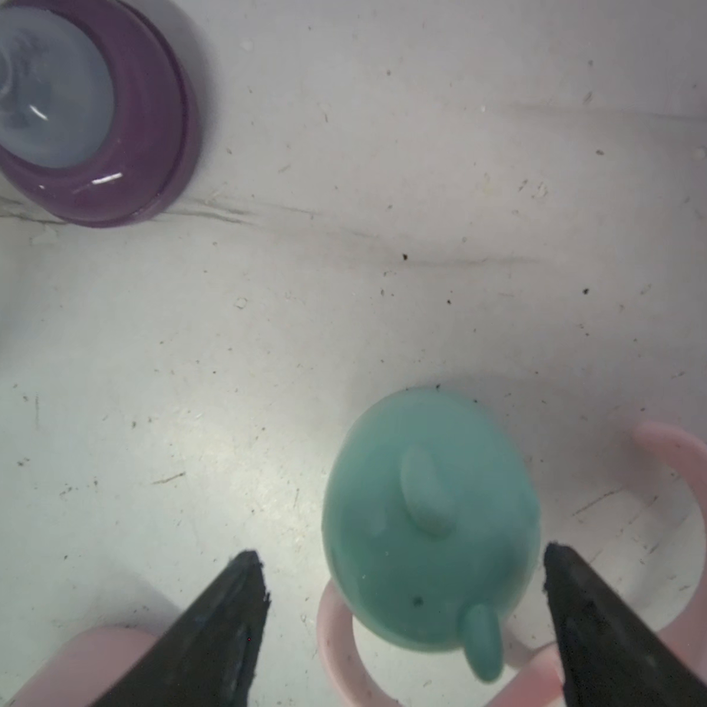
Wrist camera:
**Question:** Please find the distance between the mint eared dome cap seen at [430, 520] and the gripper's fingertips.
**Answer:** 1.5 centimeters

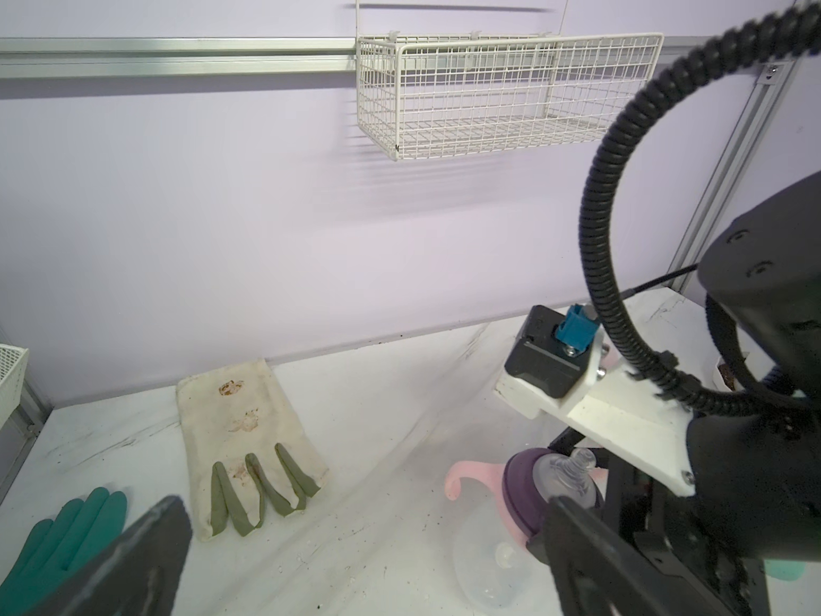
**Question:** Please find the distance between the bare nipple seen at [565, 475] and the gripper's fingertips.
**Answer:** 20.9 centimeters

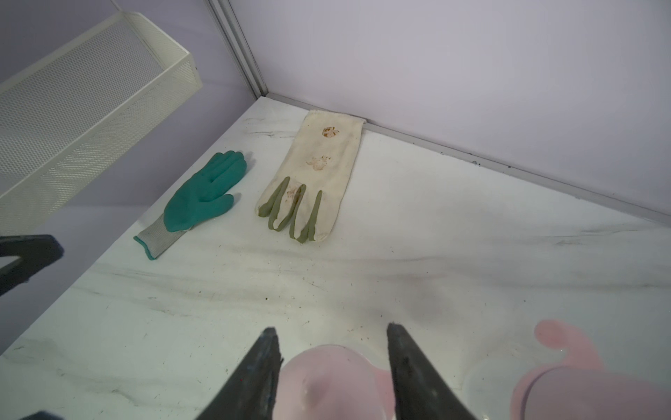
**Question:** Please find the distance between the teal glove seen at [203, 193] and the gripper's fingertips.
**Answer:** 41.1 centimeters

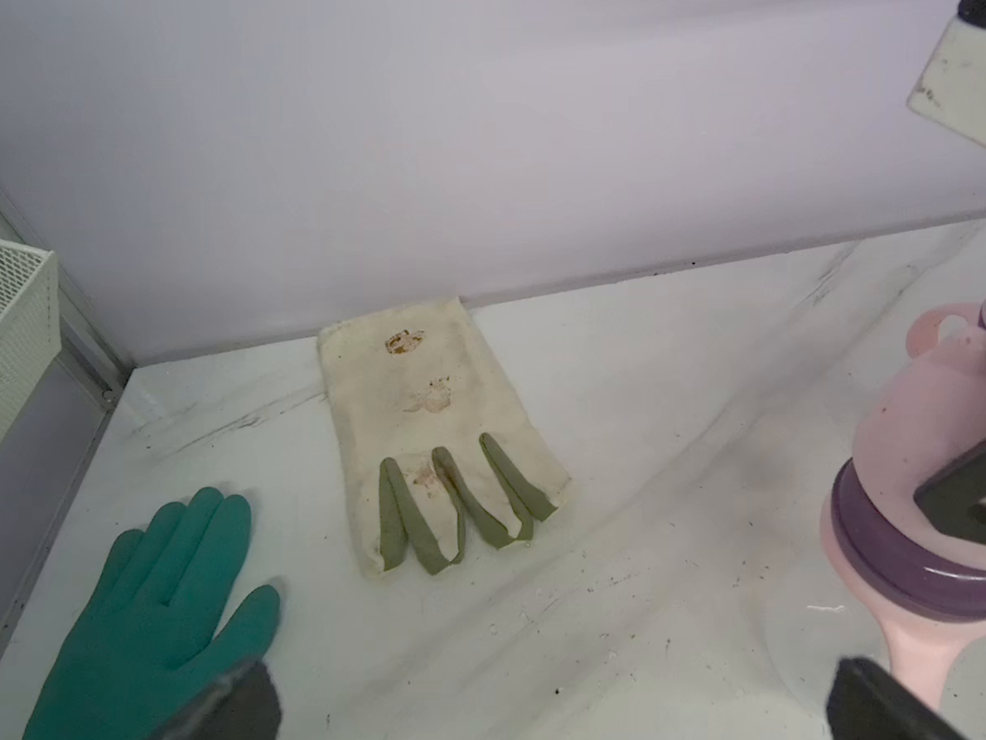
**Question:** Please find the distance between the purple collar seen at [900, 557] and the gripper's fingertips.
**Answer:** 15.4 centimeters

